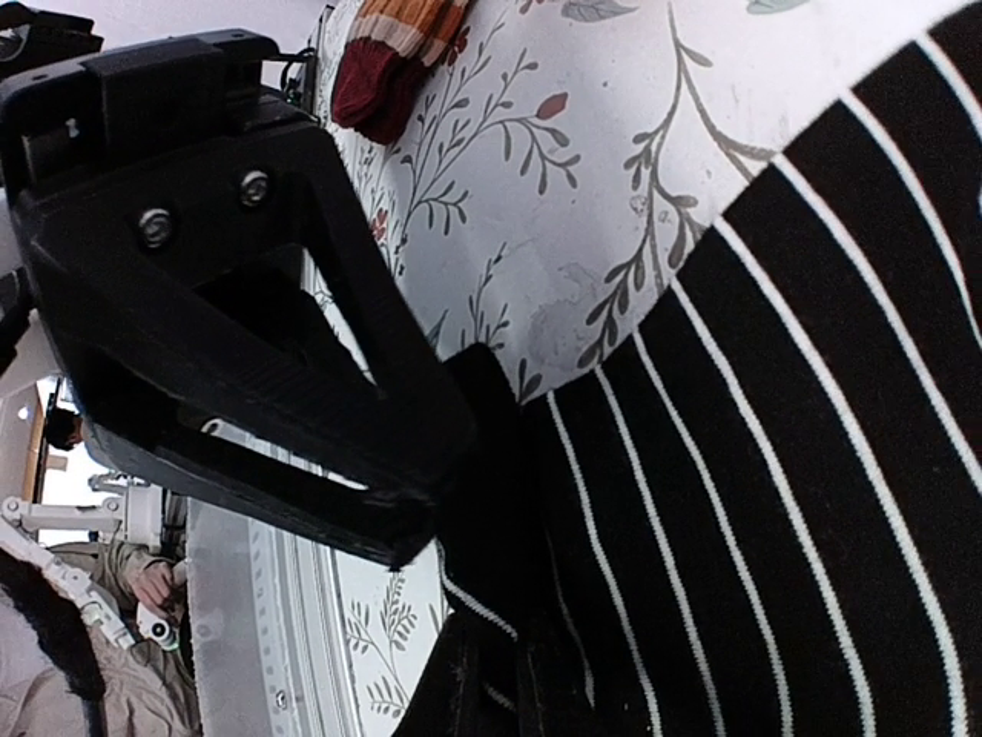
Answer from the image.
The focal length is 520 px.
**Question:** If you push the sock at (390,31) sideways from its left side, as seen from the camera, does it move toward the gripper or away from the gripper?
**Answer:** Toward the gripper.

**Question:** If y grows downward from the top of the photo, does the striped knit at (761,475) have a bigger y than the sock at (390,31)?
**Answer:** Yes.

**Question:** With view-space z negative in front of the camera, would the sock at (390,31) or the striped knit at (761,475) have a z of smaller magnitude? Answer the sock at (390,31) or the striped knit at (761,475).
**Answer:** The striped knit.

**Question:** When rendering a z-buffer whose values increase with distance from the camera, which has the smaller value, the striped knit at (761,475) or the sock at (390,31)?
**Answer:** The striped knit.

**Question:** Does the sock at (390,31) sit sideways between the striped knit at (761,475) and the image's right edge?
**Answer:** No.

